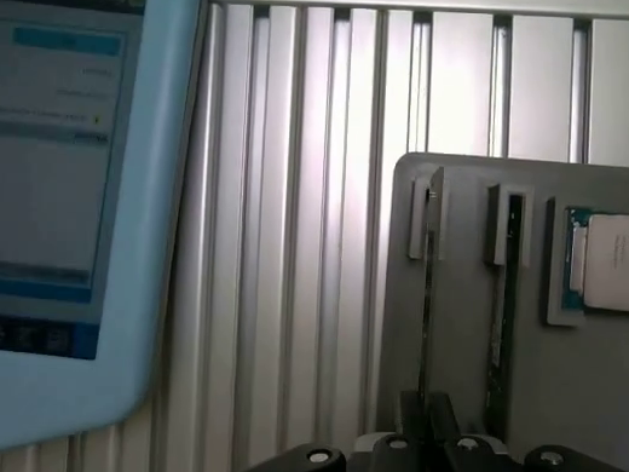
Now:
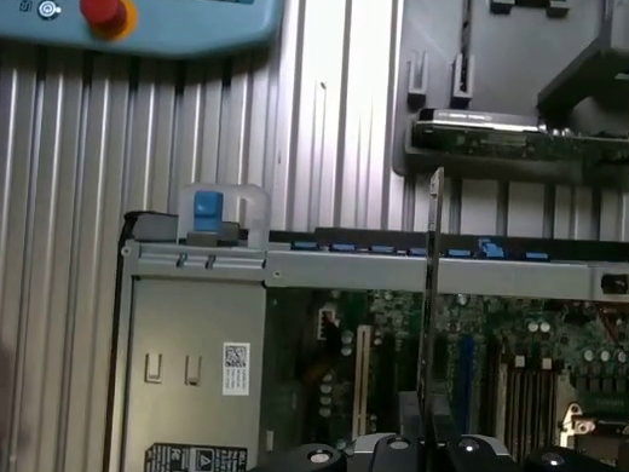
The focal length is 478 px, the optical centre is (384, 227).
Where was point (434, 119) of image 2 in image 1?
out of view
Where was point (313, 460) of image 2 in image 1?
on the gripper
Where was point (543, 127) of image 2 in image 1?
out of view
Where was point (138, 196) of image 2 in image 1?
out of view
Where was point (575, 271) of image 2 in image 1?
out of view
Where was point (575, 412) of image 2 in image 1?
out of view
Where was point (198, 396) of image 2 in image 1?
out of view
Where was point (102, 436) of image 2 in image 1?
out of view
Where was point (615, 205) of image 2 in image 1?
out of view
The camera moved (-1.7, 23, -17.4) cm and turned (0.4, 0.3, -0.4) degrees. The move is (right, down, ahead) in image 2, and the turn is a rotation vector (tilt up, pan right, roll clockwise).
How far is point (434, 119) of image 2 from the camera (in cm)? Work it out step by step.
Same point in image 1: out of view, so can't triangulate
Estimated depth ≈ 32.5 cm
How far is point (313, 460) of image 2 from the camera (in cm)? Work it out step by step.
Same point in image 1: it moves with the camera, so can't triangulate
Estimated depth ≈ 9.9 cm
